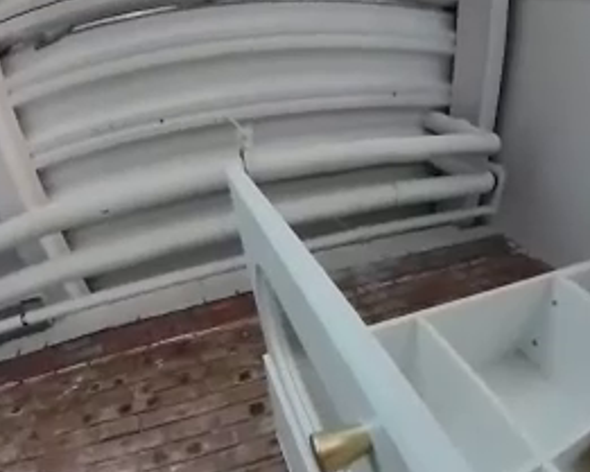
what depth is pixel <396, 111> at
About 60.7 inches.

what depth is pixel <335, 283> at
About 48.3 inches.

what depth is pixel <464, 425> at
About 18.3 inches.

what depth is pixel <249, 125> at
About 53.5 inches.

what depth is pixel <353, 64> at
About 54.8 inches.

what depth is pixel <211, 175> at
About 38.7 inches.

